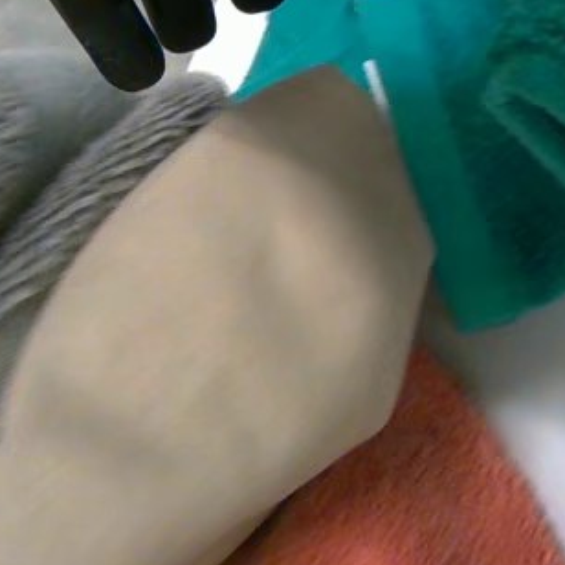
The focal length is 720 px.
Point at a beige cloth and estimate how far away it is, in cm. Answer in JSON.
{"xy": [219, 347], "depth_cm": 11.6}
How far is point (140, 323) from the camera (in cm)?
12.1
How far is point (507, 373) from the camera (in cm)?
15.2
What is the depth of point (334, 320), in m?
0.118
